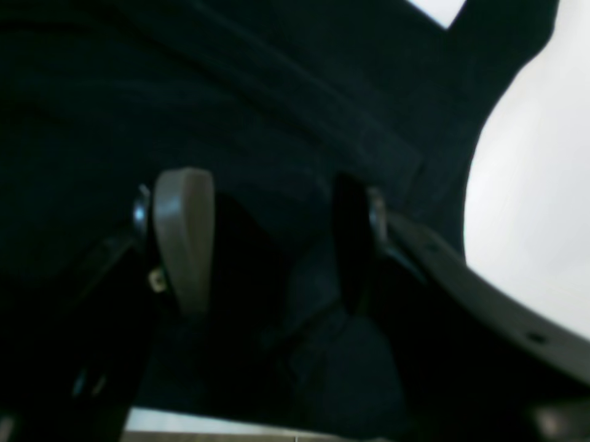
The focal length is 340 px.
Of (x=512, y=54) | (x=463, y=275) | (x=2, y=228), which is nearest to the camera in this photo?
(x=463, y=275)

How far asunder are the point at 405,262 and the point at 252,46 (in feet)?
0.304

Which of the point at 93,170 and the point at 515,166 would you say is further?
the point at 515,166

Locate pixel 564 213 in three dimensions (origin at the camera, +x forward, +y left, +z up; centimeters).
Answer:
(17.3, -13.1, 0.4)

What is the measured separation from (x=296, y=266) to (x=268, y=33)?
0.086 m

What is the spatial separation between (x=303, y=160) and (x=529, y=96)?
115mm

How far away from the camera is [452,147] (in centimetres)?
13.9

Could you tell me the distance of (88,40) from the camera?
108mm

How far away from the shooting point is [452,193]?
0.145 metres

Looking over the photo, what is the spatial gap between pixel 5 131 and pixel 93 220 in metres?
0.040

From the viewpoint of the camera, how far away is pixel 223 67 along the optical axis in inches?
4.67

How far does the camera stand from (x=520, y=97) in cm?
16.0

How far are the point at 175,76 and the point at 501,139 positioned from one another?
0.143 metres

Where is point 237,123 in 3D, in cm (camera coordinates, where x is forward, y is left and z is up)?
(12.1, 2.1, 3.6)

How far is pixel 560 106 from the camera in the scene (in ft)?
0.544

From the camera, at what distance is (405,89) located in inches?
5.25

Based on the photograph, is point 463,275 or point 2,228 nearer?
point 463,275

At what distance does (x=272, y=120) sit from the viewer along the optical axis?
0.124 metres

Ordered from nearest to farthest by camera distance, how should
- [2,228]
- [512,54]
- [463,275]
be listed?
[463,275] < [2,228] < [512,54]

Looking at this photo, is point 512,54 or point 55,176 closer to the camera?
point 55,176

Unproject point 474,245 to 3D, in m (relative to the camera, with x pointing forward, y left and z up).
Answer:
(0.163, -0.083, -0.012)

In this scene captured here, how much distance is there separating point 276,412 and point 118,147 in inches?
4.62

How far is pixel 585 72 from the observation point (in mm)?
167
